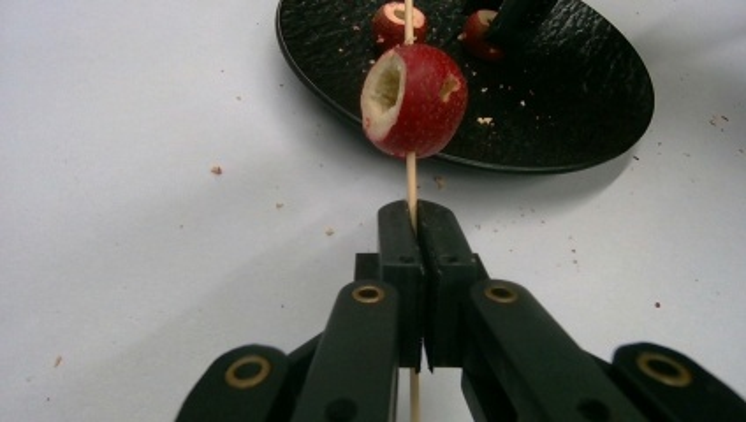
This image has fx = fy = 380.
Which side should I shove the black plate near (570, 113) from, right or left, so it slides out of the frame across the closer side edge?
Left
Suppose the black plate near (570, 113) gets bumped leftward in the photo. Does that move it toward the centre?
Yes
